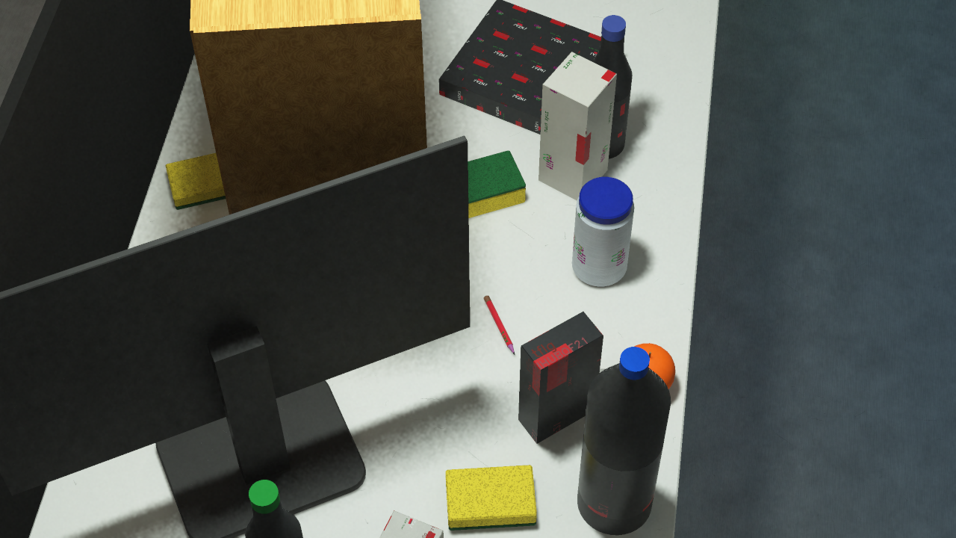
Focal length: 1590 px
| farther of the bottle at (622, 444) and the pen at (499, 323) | The pen |
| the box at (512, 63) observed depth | 2.23 metres |
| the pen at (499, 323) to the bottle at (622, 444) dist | 0.37 metres |
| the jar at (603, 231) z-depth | 1.94 metres |
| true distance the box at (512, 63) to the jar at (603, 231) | 0.39 metres |
